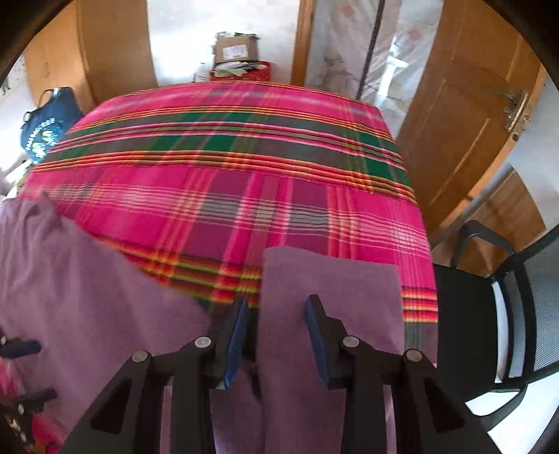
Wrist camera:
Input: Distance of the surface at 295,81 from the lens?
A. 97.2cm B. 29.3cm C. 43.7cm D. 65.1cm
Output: A.
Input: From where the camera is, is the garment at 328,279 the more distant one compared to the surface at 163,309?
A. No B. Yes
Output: B.
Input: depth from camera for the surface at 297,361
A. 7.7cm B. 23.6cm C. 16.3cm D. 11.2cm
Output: D.
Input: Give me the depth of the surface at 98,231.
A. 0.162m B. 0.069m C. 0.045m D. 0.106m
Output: A.
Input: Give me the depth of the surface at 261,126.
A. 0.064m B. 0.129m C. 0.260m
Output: C.
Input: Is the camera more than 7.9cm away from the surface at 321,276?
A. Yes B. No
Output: A.
